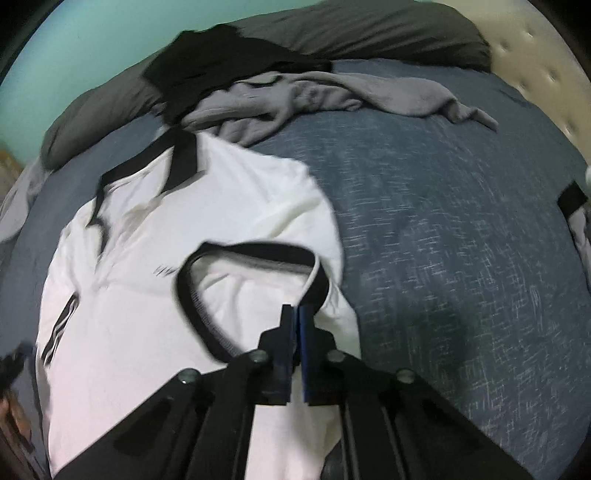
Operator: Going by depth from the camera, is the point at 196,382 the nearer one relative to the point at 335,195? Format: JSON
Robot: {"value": true}
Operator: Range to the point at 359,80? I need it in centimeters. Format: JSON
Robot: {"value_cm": 27.8}
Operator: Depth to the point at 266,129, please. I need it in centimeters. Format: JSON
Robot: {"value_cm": 27.4}
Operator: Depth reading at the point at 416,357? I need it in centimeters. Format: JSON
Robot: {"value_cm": 12.8}
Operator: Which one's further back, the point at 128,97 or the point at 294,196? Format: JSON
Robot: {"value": "point at 128,97"}
